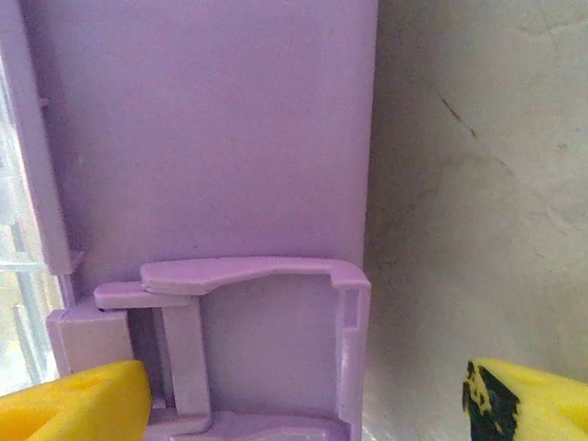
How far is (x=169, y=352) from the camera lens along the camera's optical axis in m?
0.093

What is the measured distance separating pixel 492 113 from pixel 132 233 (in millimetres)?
87

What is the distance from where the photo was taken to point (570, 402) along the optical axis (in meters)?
0.068

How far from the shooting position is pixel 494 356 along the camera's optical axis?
0.344 feet

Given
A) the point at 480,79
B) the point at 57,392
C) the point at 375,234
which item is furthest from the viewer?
the point at 375,234

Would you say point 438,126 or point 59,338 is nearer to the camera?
point 59,338

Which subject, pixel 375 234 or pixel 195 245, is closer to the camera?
pixel 195 245

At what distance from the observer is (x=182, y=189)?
90 mm

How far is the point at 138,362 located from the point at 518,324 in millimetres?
87

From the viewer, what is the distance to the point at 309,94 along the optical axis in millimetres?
85

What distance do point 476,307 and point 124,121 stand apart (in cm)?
9.7

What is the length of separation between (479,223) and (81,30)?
9.9 cm

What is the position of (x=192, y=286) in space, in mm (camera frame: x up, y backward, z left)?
(-13, -84, 20)

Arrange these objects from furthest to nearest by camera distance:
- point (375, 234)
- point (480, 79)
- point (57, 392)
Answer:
point (375, 234)
point (480, 79)
point (57, 392)

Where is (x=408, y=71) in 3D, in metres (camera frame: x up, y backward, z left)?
(0.045, -0.125, -0.034)

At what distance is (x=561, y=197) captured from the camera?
3.23 inches

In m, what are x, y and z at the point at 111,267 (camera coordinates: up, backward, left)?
(-0.011, -0.094, 0.041)

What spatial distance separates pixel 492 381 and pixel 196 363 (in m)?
0.062

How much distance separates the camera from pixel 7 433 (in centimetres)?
7.0

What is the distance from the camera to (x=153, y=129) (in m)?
0.086

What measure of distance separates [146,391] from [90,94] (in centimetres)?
6.5

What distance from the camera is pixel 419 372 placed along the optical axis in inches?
5.44

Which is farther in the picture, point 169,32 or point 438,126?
point 438,126
